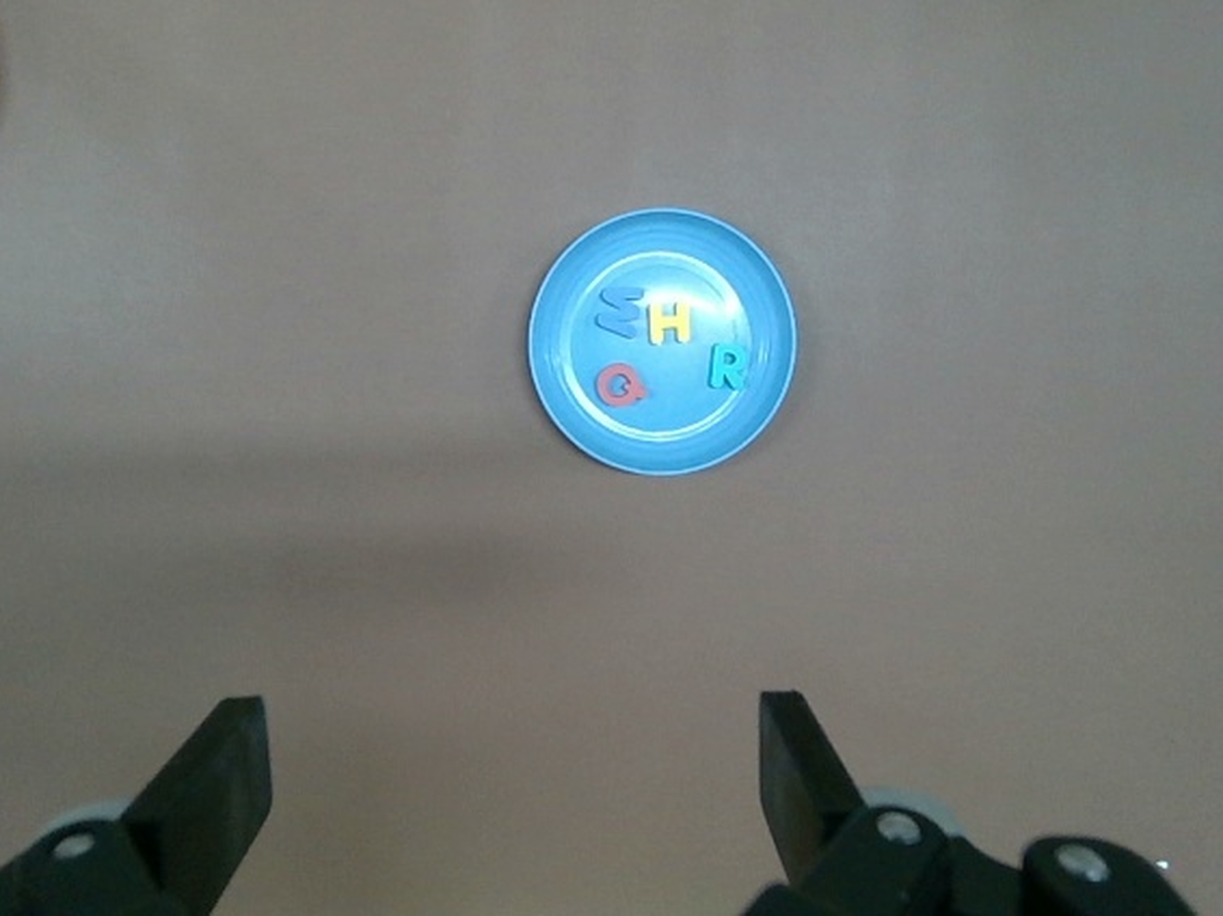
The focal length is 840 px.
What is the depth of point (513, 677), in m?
0.667
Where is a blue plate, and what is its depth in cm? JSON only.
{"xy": [664, 320], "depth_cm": 63.5}
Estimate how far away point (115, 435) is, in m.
0.660
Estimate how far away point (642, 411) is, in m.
0.641
